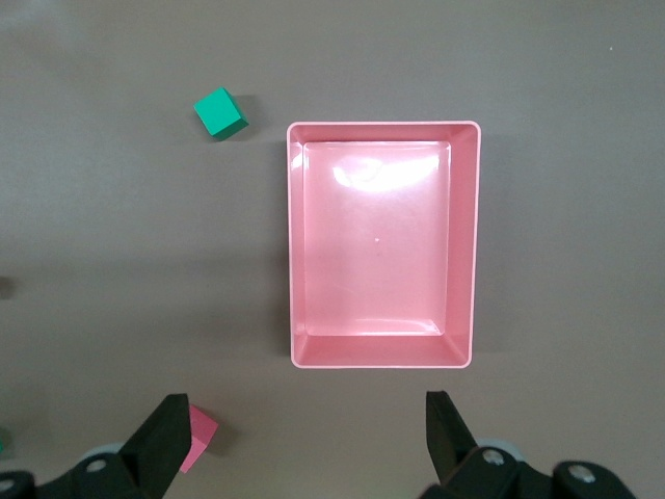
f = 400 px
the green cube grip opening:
0.053 m
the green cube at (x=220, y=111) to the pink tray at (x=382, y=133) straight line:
0.223 m
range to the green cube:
0.548 m
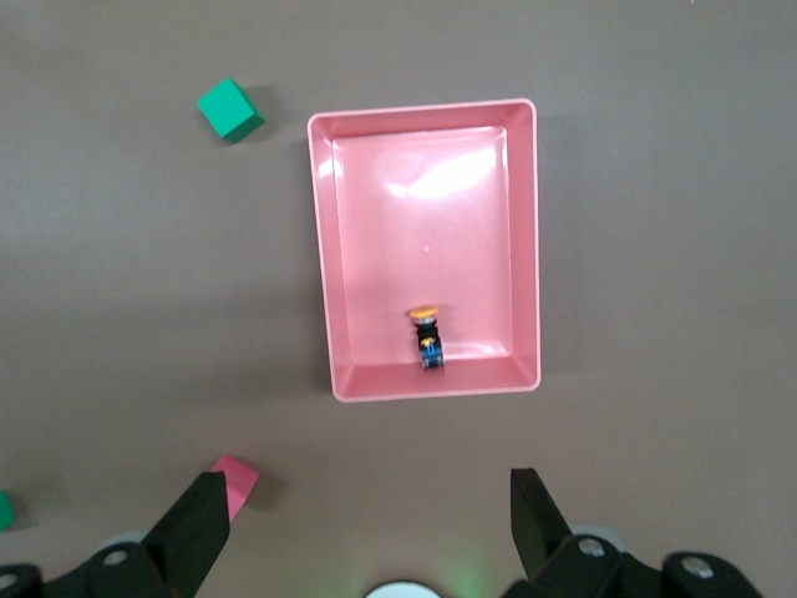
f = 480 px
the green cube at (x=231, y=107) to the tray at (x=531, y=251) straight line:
0.382 m
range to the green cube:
0.552 m
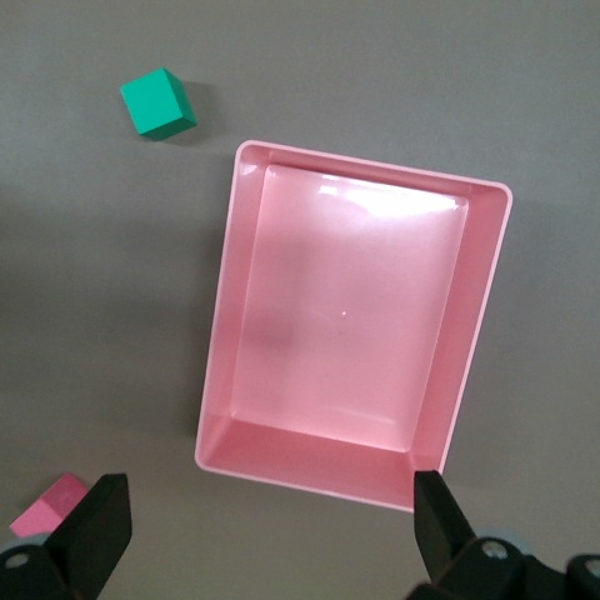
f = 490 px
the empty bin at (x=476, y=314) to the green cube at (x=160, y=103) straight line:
0.360 m
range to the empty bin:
0.435 m
